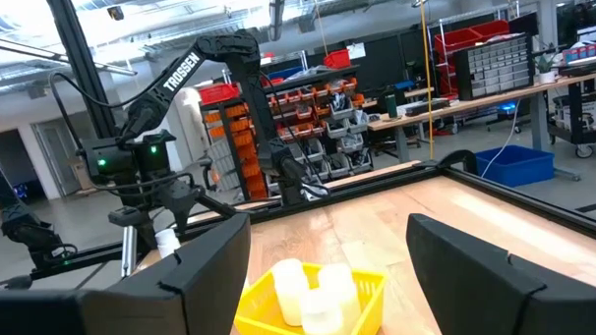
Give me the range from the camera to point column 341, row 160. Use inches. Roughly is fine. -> 86 in
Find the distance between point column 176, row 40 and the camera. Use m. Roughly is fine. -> 4.41 m
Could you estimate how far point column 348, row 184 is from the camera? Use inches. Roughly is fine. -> 31 in
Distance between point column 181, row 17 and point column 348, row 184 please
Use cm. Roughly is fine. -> 391 cm
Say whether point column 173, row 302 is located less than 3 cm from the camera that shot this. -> no
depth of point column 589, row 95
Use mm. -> 2591 mm
